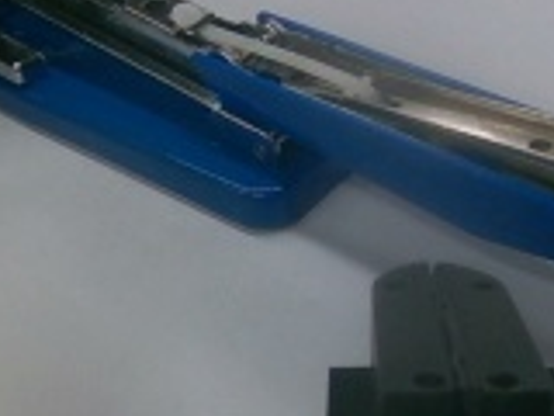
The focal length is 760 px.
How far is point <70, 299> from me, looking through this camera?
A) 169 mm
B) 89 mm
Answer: A
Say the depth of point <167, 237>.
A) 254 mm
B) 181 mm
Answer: B
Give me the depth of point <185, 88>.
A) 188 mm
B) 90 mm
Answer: A
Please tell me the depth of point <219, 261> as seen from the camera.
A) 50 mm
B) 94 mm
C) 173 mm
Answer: C
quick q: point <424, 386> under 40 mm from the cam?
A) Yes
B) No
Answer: B
